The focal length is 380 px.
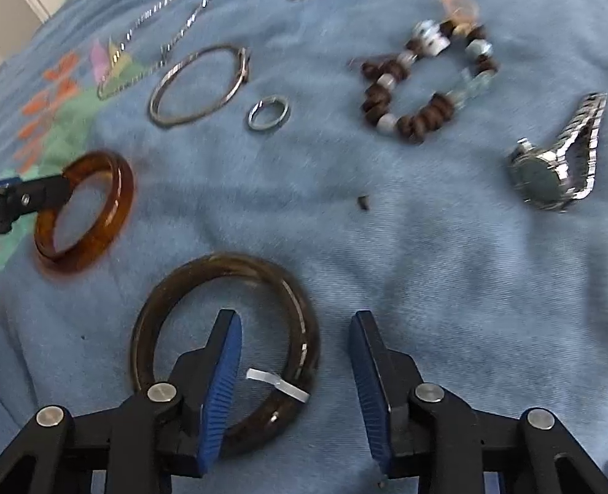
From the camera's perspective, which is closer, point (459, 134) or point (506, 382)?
point (506, 382)

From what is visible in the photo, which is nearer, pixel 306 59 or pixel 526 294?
pixel 526 294

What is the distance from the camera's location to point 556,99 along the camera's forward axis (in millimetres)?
123

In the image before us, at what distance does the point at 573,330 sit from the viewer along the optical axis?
93mm

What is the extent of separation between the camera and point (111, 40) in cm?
26.5

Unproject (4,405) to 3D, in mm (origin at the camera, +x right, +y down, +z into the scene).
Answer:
(-161, 90, 145)

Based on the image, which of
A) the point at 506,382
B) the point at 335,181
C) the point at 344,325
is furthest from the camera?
the point at 335,181

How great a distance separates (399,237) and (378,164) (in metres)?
0.03

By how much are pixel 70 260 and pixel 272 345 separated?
0.12 m

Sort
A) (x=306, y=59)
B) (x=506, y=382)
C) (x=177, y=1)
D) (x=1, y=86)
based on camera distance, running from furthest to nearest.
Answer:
(x=1, y=86)
(x=177, y=1)
(x=306, y=59)
(x=506, y=382)

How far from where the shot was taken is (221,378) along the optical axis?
3.54 inches

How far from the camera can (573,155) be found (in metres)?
0.11

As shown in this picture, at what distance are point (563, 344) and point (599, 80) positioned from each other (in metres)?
0.12

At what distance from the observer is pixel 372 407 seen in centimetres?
8.4

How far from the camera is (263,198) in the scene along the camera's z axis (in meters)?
0.15

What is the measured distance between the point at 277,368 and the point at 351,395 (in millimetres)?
25

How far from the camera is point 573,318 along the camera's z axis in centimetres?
9.4

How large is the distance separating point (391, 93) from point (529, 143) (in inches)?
2.46

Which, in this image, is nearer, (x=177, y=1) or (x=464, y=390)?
(x=464, y=390)

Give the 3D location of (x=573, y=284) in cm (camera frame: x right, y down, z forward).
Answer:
(8.6, 1.3, 9.8)

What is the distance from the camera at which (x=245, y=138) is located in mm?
169

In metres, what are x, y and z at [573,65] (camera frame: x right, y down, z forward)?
(0.124, -0.080, 0.125)

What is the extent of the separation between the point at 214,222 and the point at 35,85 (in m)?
0.33
